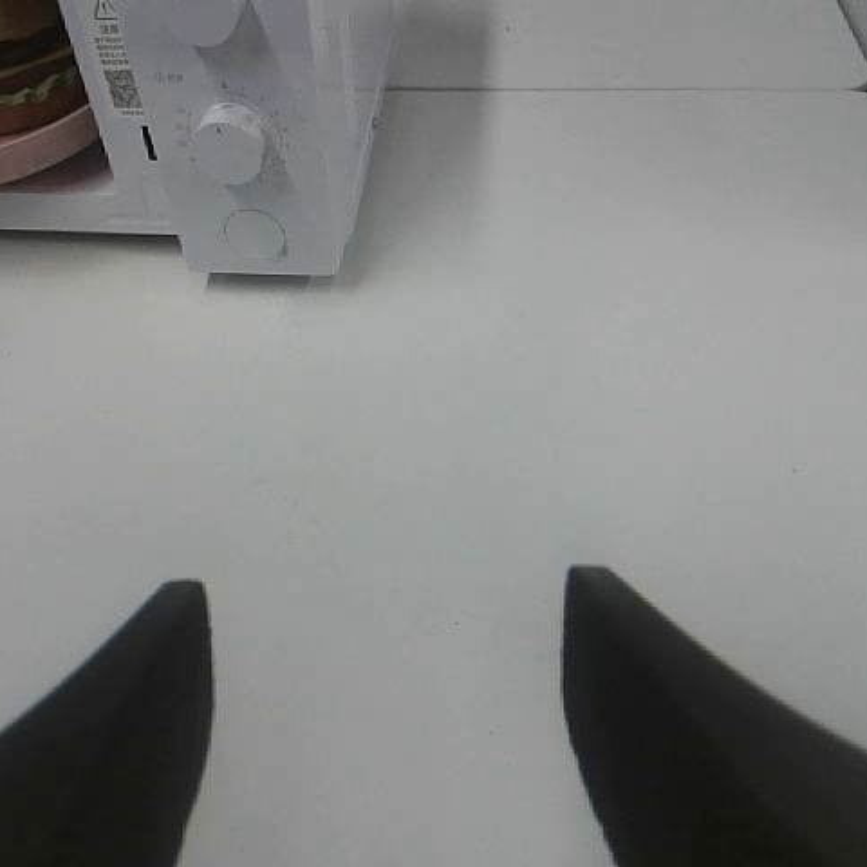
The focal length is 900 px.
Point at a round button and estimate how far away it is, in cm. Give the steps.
Pixel: (255, 235)
Edges: (226, 234), (284, 234)
Size in pixels = 284 - 226 = 58 px
Actual size: about 3.2 cm
Depth = focal length * actual size / size in pixels = 900 * 3.2 / 58 = 49.7 cm
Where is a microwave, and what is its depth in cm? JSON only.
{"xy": [235, 107], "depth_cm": 43.7}
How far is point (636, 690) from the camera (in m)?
0.094
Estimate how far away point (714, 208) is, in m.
0.570
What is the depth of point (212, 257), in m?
0.513
